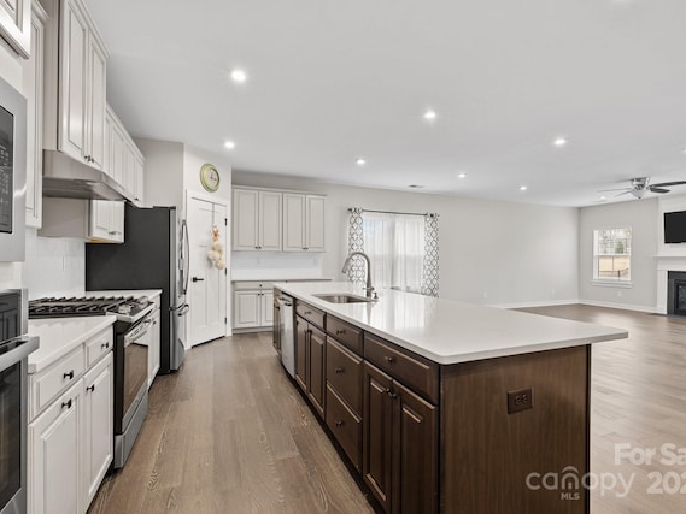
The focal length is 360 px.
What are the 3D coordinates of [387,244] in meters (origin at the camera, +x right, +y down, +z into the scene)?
(0.93, -0.25, 7.38)

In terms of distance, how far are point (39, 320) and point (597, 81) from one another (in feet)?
13.6

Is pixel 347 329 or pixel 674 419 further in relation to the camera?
pixel 674 419

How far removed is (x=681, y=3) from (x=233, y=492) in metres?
3.65

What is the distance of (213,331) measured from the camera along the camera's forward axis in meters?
5.12

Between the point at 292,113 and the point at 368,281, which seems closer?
the point at 368,281

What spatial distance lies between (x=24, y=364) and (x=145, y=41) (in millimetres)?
2366

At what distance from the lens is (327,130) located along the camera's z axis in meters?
4.13

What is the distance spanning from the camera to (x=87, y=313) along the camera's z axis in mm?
2018

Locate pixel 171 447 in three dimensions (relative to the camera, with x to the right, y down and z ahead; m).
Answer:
(-1.09, 1.21, 2.31)

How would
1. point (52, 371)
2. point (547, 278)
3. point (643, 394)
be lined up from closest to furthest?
1. point (52, 371)
2. point (643, 394)
3. point (547, 278)

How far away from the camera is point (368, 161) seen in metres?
5.40

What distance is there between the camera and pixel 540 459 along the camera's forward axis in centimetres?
141

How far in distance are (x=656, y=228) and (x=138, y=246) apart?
9978mm

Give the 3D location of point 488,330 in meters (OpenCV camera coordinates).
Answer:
(0.66, 0.33, 1.60)

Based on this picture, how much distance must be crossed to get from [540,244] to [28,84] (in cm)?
990

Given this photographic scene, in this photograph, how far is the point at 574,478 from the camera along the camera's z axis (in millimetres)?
1486

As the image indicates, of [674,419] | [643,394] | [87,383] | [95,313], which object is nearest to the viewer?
[87,383]

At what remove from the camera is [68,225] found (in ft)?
8.50

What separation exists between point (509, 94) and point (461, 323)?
2.40m

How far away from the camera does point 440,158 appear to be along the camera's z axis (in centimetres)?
511

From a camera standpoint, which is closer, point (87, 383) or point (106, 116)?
point (87, 383)

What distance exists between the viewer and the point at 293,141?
4.53 metres
